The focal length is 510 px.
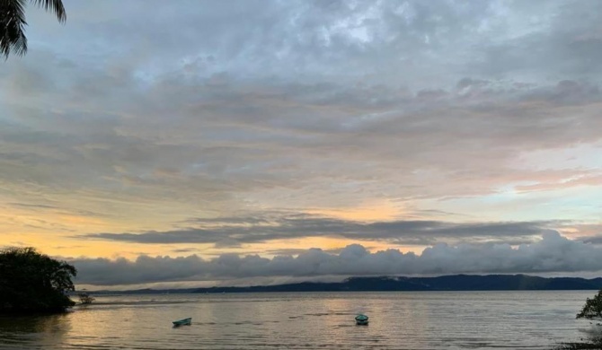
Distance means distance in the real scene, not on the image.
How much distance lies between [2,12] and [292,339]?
5002cm

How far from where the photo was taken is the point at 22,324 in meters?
77.0

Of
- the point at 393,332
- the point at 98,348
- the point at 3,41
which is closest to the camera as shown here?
the point at 3,41

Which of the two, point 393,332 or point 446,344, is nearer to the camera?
point 446,344

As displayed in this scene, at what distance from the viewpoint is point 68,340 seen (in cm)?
5791

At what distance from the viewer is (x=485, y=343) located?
58.8 m

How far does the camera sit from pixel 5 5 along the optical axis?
25094mm

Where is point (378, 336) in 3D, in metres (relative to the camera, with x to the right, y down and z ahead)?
(10.68, 22.16, 69.69)

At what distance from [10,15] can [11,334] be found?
4945 centimetres

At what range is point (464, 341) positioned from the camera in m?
60.7

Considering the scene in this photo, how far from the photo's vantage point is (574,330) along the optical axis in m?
73.5

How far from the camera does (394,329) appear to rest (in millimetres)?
79562

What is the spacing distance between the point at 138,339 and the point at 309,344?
2094 cm

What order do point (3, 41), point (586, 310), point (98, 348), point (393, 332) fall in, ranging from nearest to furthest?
point (3, 41) < point (98, 348) < point (586, 310) < point (393, 332)

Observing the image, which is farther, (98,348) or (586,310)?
(586,310)

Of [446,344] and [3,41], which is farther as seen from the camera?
[446,344]

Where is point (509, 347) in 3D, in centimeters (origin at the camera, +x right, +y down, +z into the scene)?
(2264, 1874, 5497)

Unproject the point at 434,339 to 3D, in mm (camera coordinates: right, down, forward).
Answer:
(16769, 20721, 63750)

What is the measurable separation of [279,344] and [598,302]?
126ft

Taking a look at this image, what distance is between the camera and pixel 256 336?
2638 inches

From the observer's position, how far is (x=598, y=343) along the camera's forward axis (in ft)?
168

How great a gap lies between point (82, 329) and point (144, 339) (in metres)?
16.7

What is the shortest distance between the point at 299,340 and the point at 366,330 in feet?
65.2
